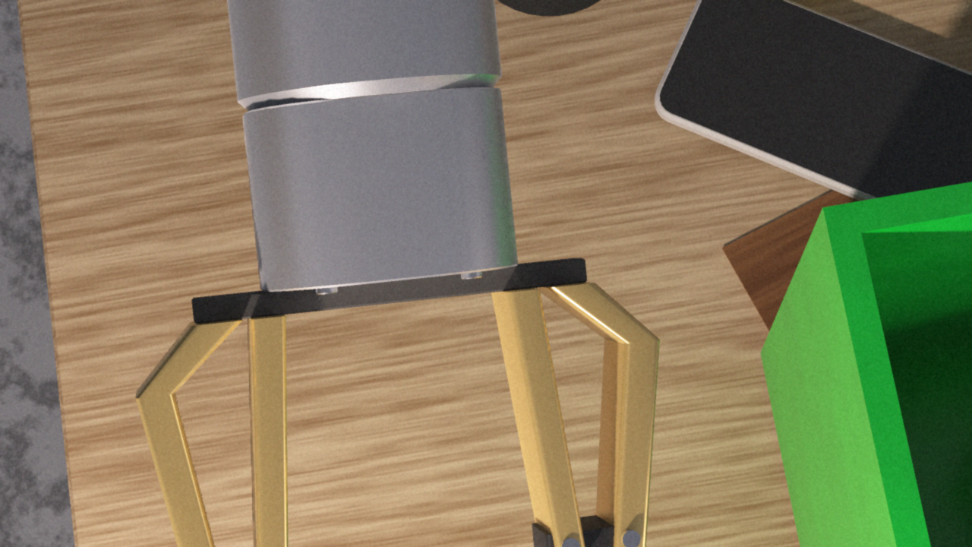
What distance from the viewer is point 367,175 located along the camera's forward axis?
44.7 centimetres

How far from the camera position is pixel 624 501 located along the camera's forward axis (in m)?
0.474

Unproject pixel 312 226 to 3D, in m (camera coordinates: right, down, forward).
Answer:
(-0.040, -0.011, 0.449)

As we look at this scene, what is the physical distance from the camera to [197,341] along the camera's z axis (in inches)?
17.98

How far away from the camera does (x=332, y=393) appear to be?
32.99 inches

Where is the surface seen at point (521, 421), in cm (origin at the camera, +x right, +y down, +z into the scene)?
(0.9, 3.6, 48.5)

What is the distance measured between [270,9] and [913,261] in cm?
29.8

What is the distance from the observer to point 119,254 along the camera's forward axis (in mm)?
858

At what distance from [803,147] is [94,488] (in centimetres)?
33.5

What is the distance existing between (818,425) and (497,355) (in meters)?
0.176

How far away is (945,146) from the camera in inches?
33.16

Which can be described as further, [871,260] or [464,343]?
[464,343]

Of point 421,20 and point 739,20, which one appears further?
point 739,20

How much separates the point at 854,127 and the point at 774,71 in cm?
4.2

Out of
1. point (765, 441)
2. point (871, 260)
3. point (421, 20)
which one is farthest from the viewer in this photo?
point (765, 441)

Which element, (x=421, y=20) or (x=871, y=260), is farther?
(x=871, y=260)

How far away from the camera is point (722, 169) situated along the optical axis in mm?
855

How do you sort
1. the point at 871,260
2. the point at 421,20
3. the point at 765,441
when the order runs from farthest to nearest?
1. the point at 765,441
2. the point at 871,260
3. the point at 421,20

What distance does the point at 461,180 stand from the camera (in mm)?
453

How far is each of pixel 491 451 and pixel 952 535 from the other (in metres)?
0.193

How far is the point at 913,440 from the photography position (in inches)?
32.16

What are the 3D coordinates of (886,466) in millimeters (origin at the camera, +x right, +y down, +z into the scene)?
(122, 59, 598)

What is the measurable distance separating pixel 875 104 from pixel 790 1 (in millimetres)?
59
